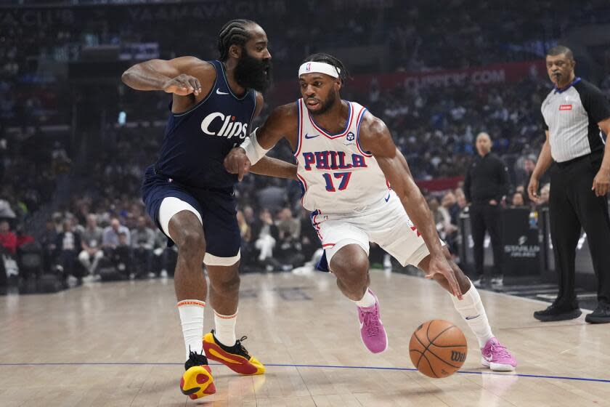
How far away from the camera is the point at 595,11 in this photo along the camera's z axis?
941 inches

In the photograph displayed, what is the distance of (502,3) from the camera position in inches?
1024

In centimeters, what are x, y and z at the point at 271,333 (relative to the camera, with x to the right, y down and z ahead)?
(-28, 109, 599)

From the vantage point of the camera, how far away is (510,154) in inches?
760

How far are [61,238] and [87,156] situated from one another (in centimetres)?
1060

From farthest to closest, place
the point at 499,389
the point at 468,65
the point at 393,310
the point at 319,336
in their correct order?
the point at 468,65, the point at 393,310, the point at 319,336, the point at 499,389

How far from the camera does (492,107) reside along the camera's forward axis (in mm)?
22891

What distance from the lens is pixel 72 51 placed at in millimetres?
25297

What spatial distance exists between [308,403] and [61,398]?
51.3 inches

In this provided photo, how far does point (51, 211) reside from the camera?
21422 millimetres

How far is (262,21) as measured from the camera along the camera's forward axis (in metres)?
25.8

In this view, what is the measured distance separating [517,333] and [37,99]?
22.7 metres

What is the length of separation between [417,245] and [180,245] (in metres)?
1.38

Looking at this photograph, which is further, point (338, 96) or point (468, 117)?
point (468, 117)

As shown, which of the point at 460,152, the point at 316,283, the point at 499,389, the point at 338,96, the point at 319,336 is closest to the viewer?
the point at 499,389

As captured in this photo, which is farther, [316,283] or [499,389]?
[316,283]

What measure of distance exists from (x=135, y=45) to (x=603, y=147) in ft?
72.4

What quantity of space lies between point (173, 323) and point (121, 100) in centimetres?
2028

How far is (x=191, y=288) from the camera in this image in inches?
142

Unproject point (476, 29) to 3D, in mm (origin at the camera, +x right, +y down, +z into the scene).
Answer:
(6170, -6275, 25750)

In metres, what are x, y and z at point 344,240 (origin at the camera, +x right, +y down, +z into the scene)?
(0.23, 0.21, 4.08)

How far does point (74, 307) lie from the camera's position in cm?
924
